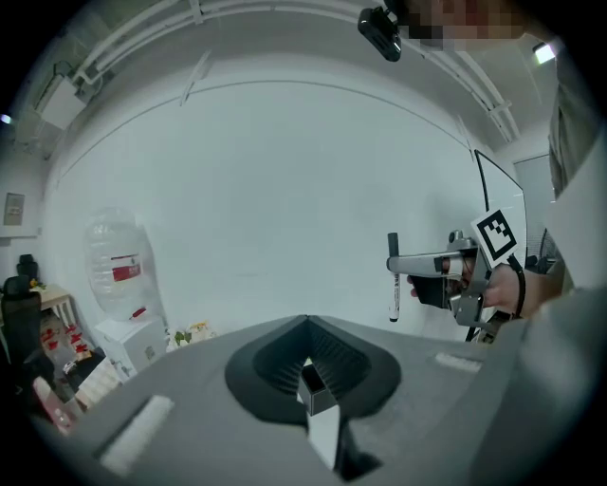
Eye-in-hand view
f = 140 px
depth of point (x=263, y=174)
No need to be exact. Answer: 56 cm.
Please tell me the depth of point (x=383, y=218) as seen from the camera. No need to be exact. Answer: 63 cm.
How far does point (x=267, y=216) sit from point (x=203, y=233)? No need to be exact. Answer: 29 cm.
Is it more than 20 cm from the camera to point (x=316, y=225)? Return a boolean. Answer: True
